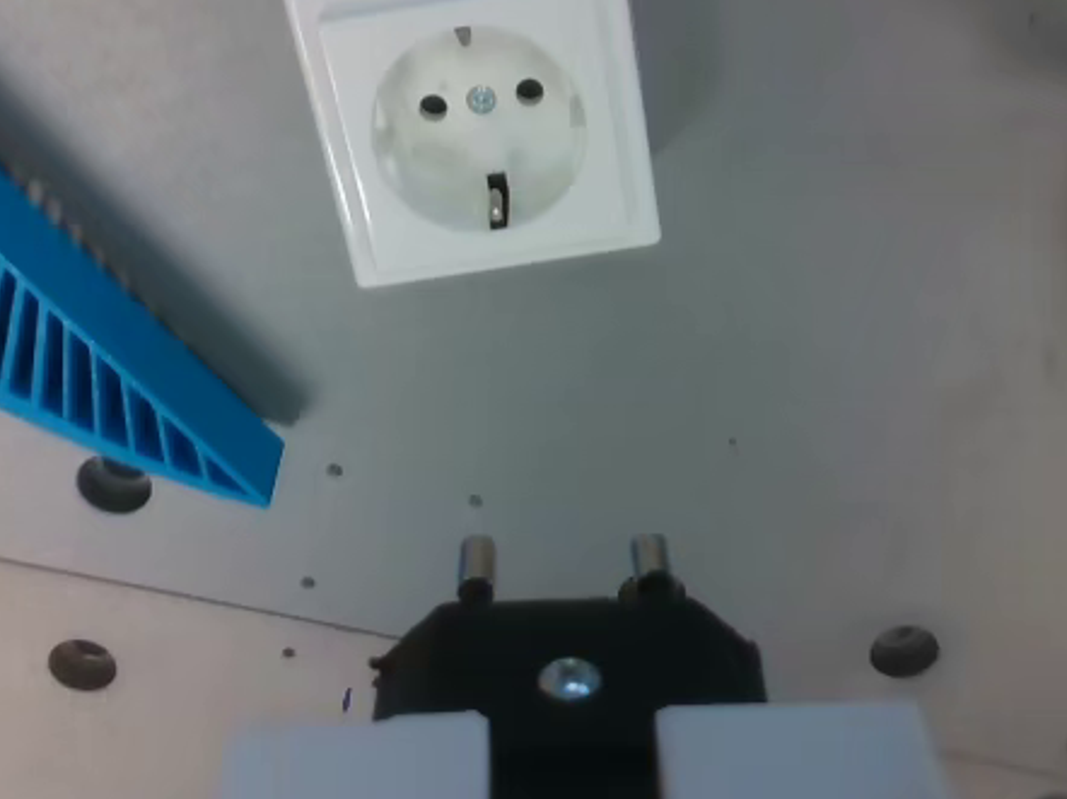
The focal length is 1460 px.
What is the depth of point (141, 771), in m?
0.41
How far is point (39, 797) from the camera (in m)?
0.41
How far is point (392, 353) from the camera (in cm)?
34.2
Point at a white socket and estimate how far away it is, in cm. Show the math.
Pixel: (464, 27)
Endpoints: (314, 106), (634, 58)
Span in the image = sqrt((634 - 314)^2 + (106 - 58)^2) = 324 px
True span ≈ 5.8 cm
Depth = focal length * true span / span in the image = 1460 * 5.8 / 324 = 26.1 cm
